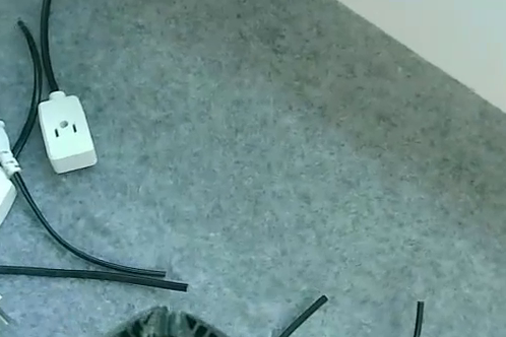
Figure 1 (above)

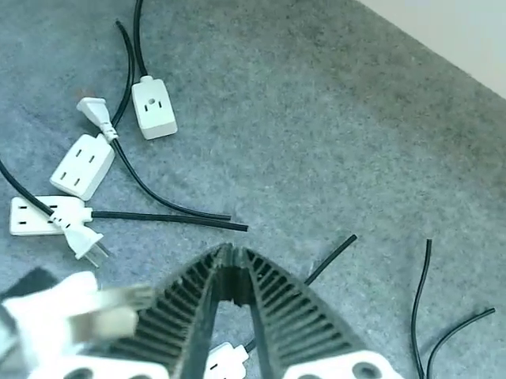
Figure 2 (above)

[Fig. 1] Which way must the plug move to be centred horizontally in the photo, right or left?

Right

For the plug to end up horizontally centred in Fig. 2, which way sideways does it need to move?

Right

